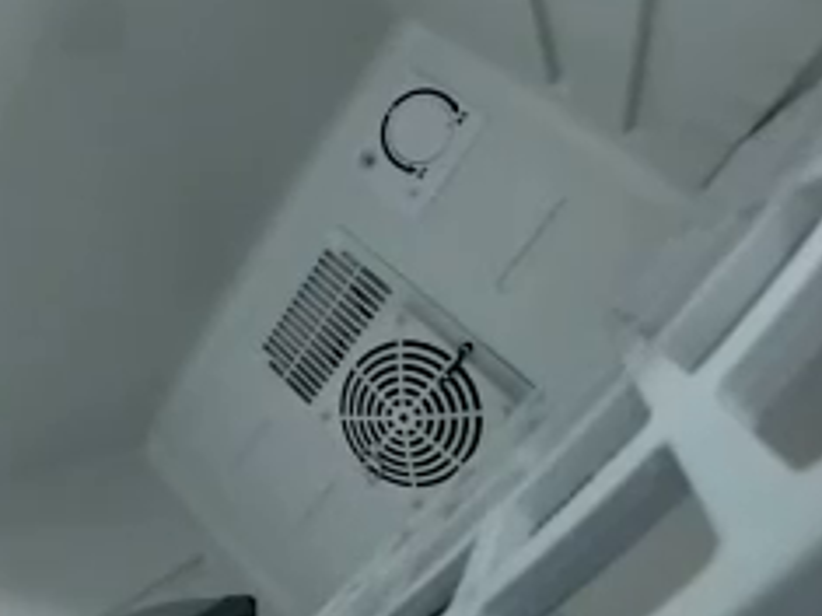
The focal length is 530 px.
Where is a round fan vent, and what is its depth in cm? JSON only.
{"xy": [411, 407], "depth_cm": 27.1}
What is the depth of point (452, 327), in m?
0.268
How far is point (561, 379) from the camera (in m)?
0.247
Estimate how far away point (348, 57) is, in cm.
25.3
